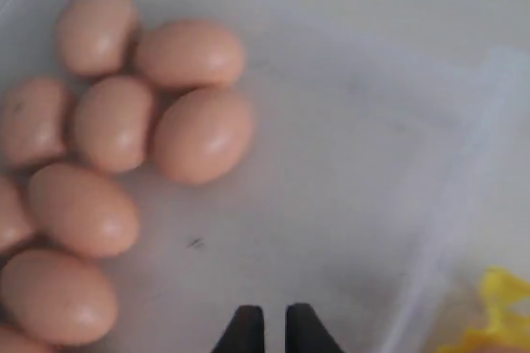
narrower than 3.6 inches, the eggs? Yep
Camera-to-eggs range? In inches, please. 8.6 inches
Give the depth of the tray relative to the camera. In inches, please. 8.5 inches
